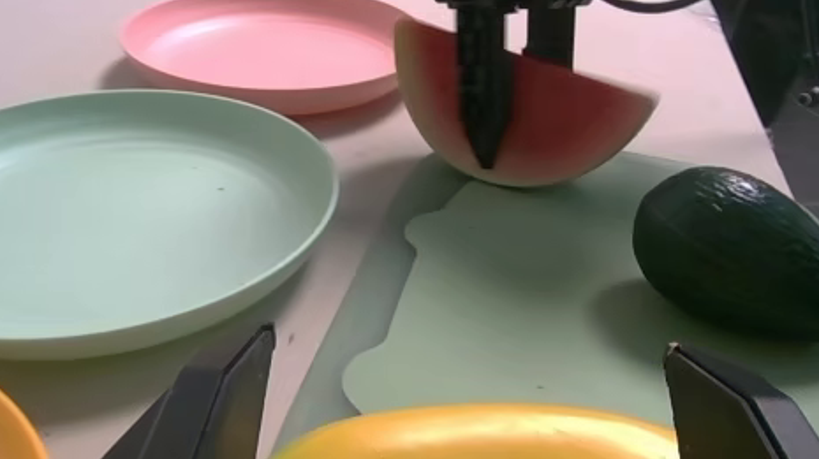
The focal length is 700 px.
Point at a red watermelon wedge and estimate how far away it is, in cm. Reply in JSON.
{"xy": [575, 120], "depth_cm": 32.5}
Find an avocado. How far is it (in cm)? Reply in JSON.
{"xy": [726, 247], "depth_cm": 26.1}
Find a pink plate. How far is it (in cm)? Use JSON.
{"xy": [289, 50], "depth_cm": 51.1}
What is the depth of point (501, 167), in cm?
35.3
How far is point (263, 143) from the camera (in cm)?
36.7
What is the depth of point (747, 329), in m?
0.28
